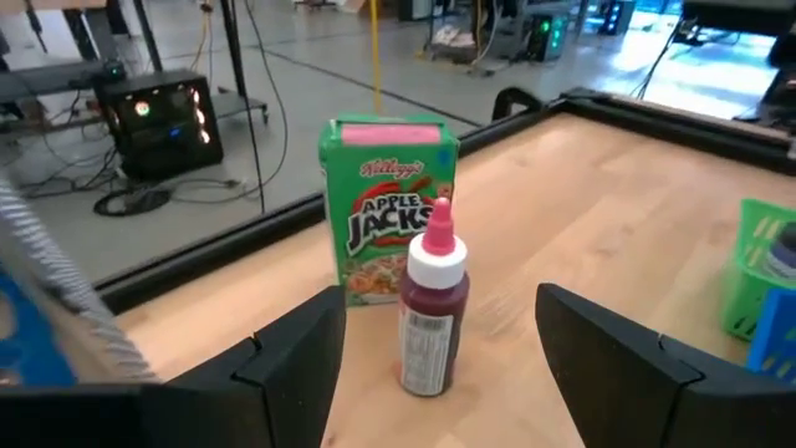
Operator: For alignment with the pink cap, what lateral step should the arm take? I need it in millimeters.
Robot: Right 6 mm
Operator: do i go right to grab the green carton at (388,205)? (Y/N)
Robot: N
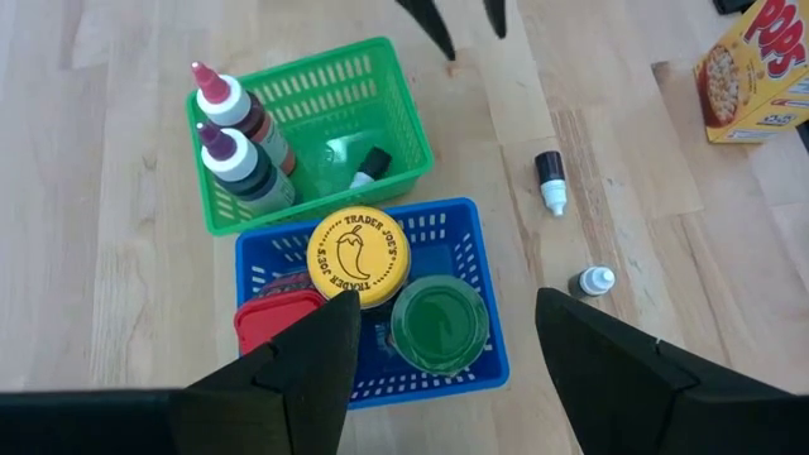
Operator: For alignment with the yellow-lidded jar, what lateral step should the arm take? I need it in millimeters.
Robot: Left 35 mm
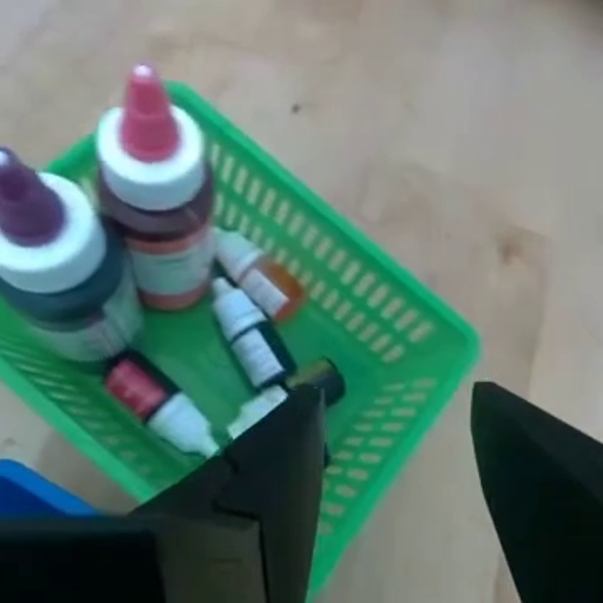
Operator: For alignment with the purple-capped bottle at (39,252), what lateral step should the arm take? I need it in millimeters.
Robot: Left 81 mm
